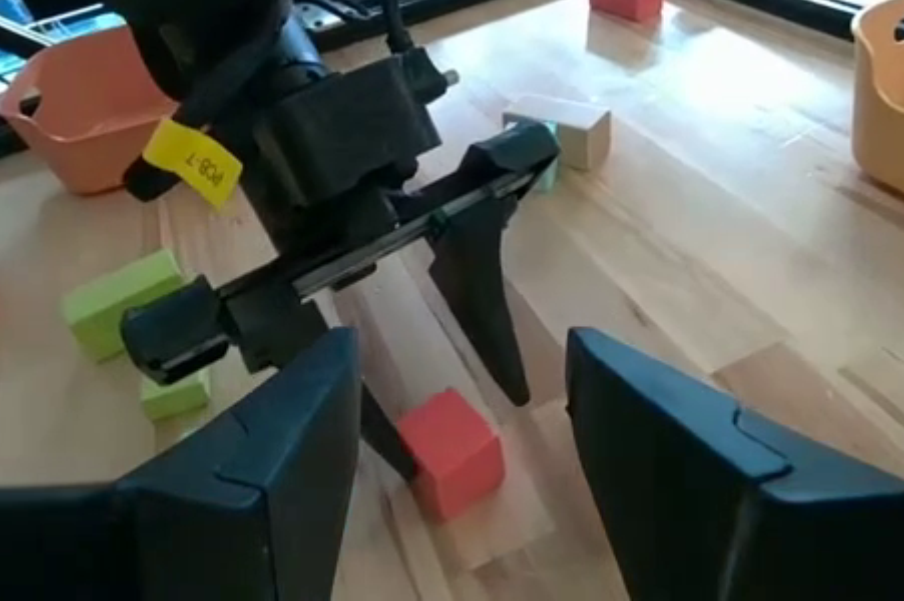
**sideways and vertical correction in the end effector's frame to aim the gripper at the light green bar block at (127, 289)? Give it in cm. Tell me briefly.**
It's 15.7 centimeters left and 8.5 centimeters down.

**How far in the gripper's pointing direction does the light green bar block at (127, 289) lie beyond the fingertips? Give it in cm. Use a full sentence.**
The forward distance from the fingertips along the gripper's axis to the light green bar block at (127, 289) is 21.1 centimeters.

